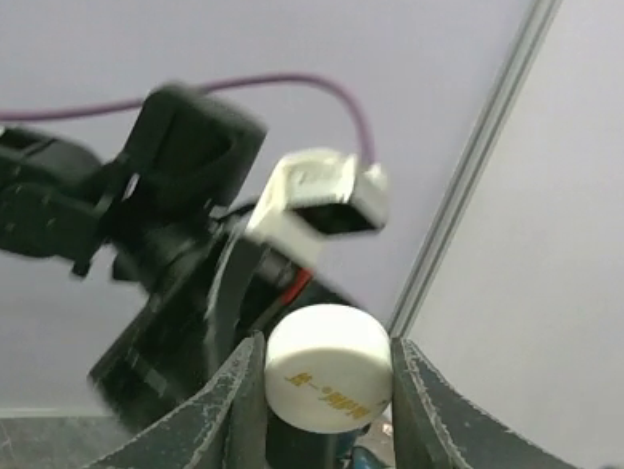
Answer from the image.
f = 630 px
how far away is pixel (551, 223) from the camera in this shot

0.858 m

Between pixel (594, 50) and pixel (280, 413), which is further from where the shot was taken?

Pixel (594, 50)

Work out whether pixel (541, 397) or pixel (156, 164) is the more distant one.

Pixel (541, 397)

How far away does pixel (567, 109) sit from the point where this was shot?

0.864 m

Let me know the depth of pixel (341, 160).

0.321 m

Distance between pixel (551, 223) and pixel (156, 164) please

0.656 m

